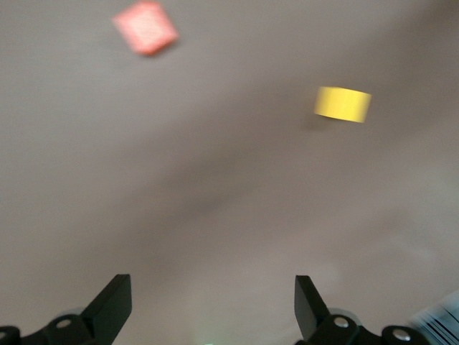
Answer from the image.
Give the lateral move that would center the gripper on the yellow cube seen at (x=343, y=104). I'd say 20.0 cm to the right.
Going by the picture from the wrist, should the gripper shift up or shift down to point at the yellow cube seen at (x=343, y=104)? Up, in the image.
How far apart are the fingertips and the orange-red cube seen at (x=145, y=27)? Around 34.3 cm, I'd say.
